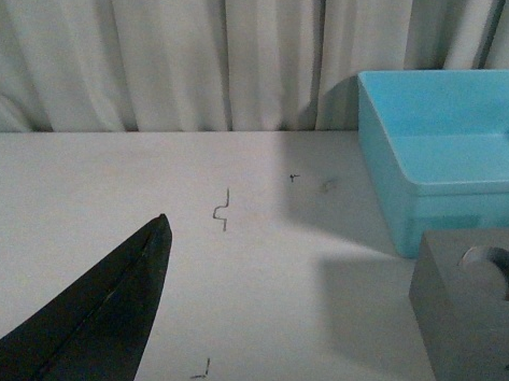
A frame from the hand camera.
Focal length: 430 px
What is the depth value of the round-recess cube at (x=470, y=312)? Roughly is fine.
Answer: Approximately 278 mm.
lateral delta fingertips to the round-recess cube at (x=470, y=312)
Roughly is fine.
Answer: About 104 mm to the right, I think.
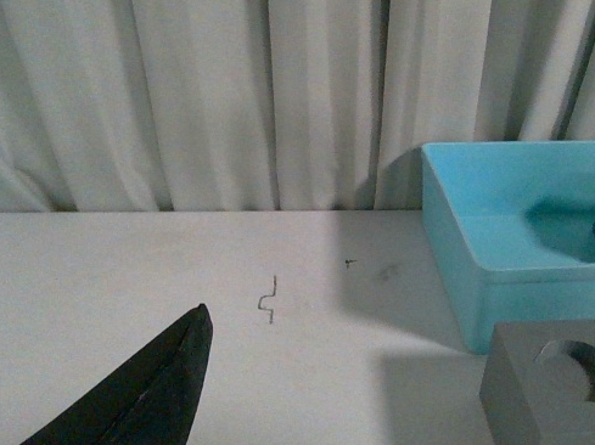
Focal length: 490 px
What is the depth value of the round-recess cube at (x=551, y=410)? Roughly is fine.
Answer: Approximately 282 mm.
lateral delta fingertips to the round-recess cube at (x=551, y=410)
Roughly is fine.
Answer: About 107 mm to the right, I think.
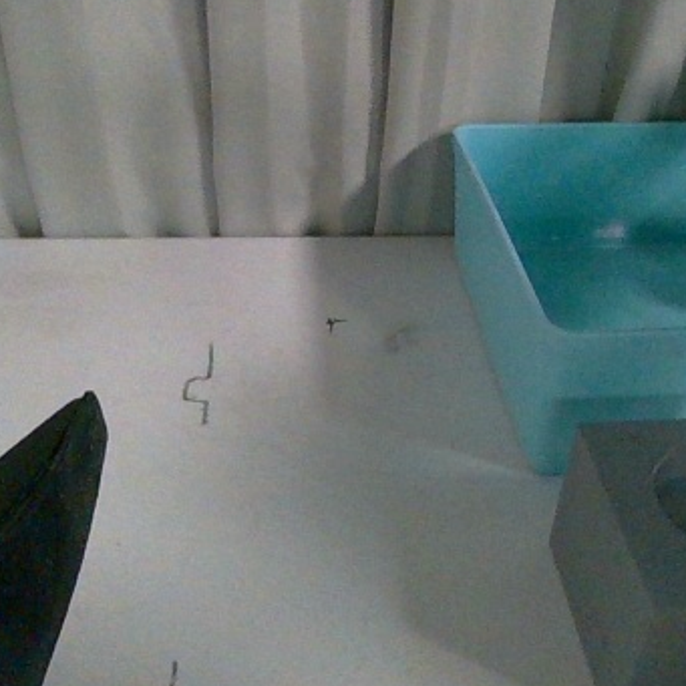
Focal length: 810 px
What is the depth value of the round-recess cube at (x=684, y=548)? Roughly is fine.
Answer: Approximately 287 mm.
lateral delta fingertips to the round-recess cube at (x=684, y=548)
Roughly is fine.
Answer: About 115 mm to the right, I think.
